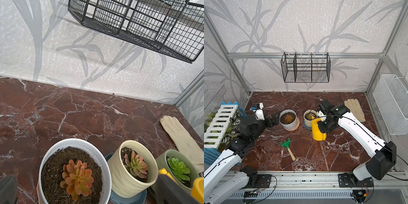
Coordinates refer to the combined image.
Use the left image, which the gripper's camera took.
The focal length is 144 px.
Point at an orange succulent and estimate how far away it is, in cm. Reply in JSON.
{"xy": [77, 180], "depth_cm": 25.4}
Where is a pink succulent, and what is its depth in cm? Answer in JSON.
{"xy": [136, 165], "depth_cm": 34.6}
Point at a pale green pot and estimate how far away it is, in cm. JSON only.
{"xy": [191, 166], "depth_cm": 40.4}
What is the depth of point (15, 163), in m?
0.340
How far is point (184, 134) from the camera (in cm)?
64.6
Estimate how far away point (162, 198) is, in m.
0.086
